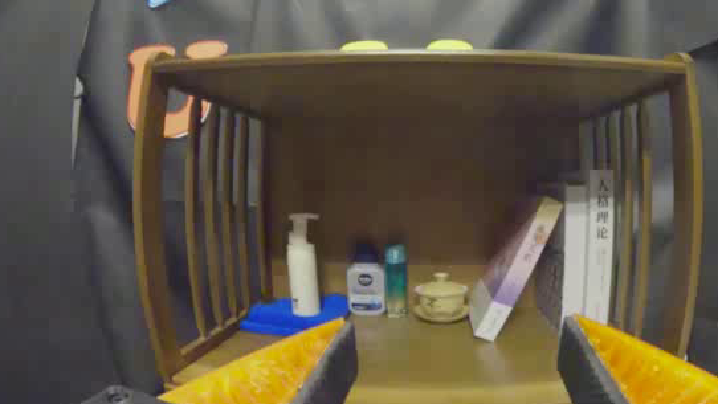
<question>Between point (205,307) and point (130,190), which is further from where the shot was taken?</question>
<answer>point (130,190)</answer>
<question>How big is the depth gap between point (123,162) and point (595,85) in cm?</question>
<answer>68.3</answer>
<question>What's the depth to point (115,115) in cm?</question>
<answer>106.8</answer>
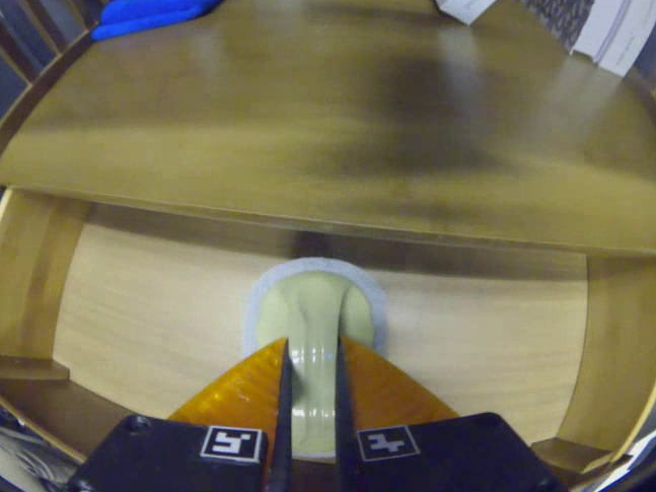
<question>Between the blue cloth @ (166,4) and the pale drawer handle @ (312,330), which is further from where the shot was taken?</question>
<answer>blue cloth</answer>
<question>How big is the depth gap between point (559,58) and point (240,162) in cm?</question>
<answer>2.7</answer>
<question>What's the depth to the worktop @ (349,136) in cm?</question>
<answer>14.2</answer>
